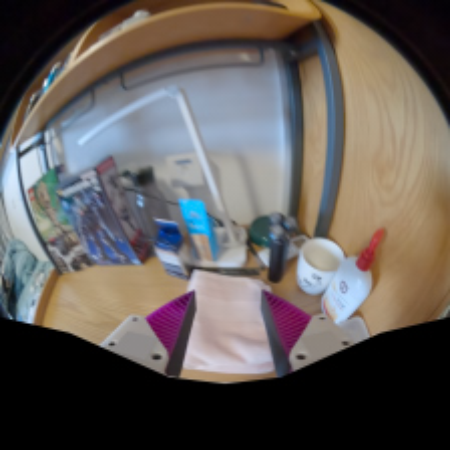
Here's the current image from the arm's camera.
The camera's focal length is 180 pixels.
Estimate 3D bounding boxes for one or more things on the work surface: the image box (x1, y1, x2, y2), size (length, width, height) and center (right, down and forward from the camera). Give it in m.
- black cylindrical device: [269, 225, 289, 283]; [0.039, 0.012, 0.152]; [0.103, 0.070, 0.332] m

